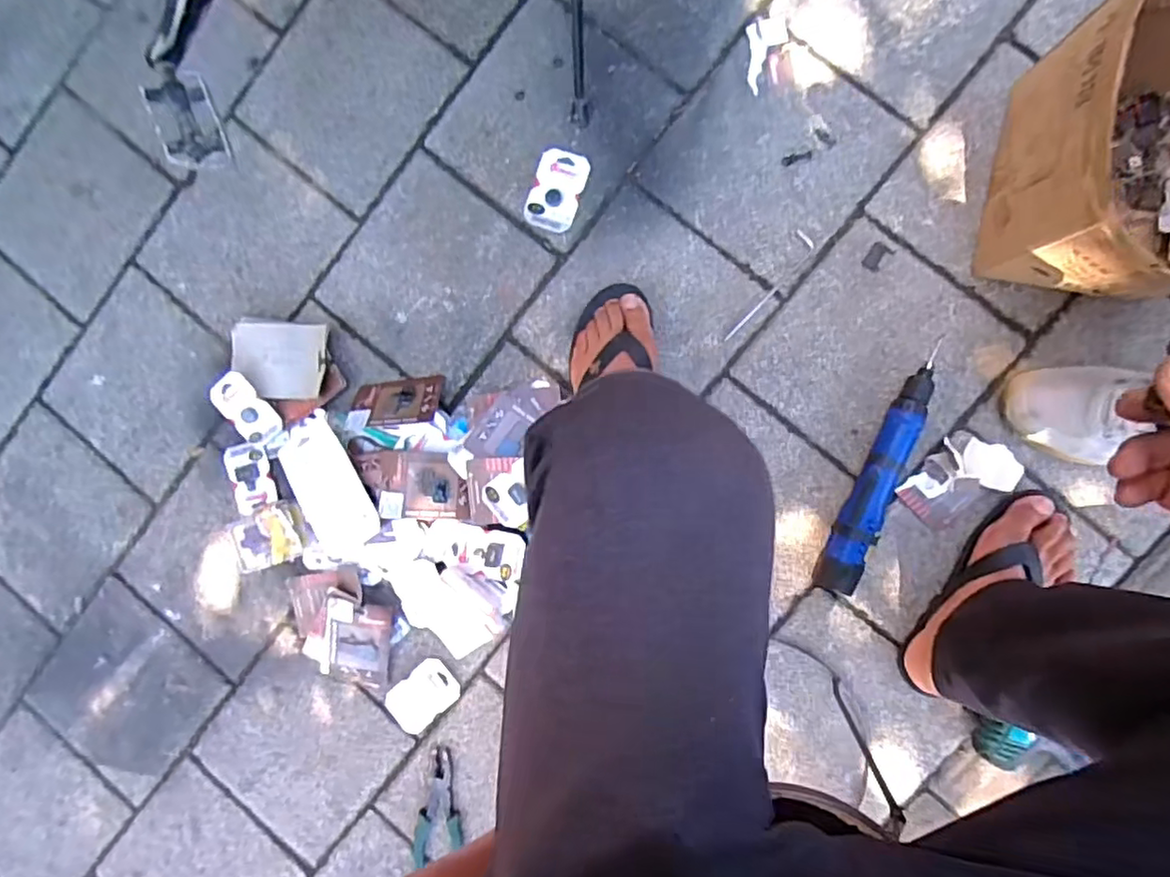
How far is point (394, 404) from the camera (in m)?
0.795
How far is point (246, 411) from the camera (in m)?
0.832
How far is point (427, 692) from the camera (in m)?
0.825
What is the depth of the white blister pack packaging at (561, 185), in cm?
78.7
